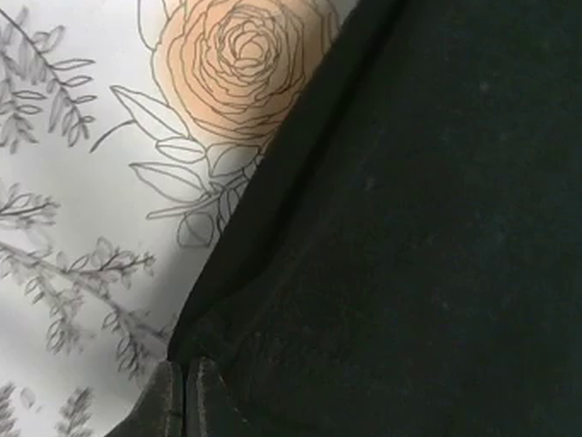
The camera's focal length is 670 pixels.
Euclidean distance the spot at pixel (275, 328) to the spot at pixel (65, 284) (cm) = 5.3
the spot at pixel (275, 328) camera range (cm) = 16.5
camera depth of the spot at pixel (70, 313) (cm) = 15.8
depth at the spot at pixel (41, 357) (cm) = 16.0
